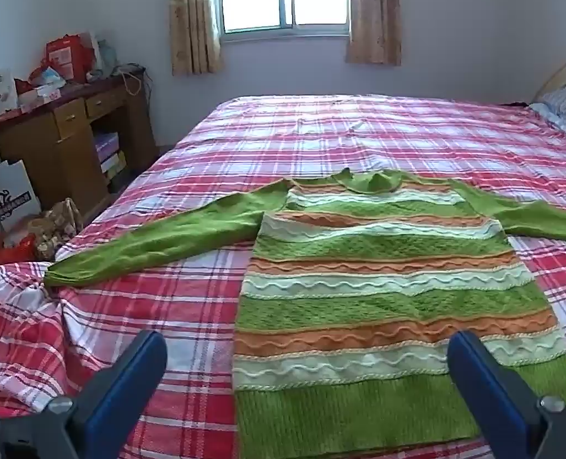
camera range to the white bag at (14, 197)	1.512 m.
distant one of the red plaid bed at (424, 136), point (427, 50)	Point (427, 50).
depth at the cluttered wooden desk at (71, 136)	1.558 m.
point (173, 315) depth (from camera)	0.408 m.
measured depth of point (424, 332)	0.352 m.
depth of point (519, 261)	0.422 m.
point (427, 50) to the cluttered wooden desk at (71, 136) dist	2.406 m.
